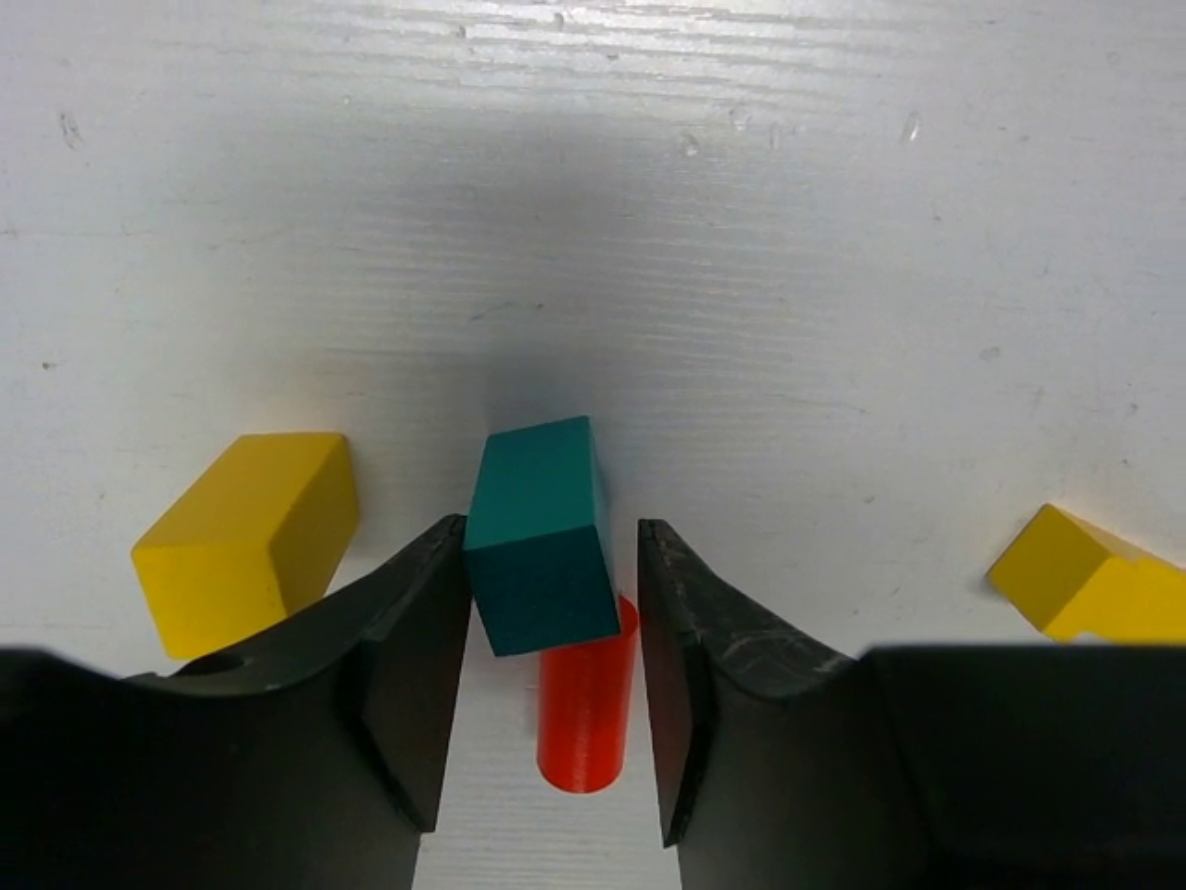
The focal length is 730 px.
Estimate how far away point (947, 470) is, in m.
0.18
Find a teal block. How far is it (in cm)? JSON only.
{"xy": [538, 529], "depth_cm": 12.9}
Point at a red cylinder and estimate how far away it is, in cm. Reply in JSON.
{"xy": [586, 677], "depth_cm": 17.7}
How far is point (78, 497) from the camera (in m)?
0.18
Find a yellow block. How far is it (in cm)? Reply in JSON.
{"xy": [249, 546], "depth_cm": 12.6}
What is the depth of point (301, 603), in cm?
14.0
